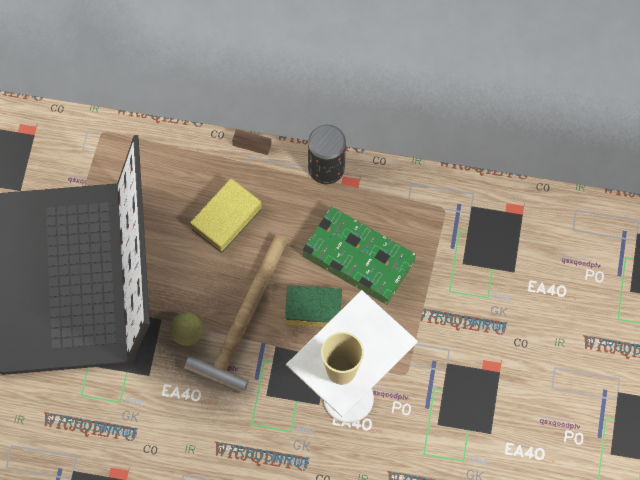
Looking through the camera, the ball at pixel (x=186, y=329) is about 3.11 m away.
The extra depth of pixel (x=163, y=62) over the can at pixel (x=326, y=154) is 0.98 m.
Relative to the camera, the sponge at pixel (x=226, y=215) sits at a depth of 3.21 m.
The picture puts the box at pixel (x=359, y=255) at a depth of 3.18 m.
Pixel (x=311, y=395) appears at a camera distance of 3.13 m.
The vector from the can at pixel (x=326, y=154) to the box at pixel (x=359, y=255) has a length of 0.19 m.
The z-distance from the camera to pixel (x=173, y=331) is 3.12 m.
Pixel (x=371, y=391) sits 3.12 m from the camera.
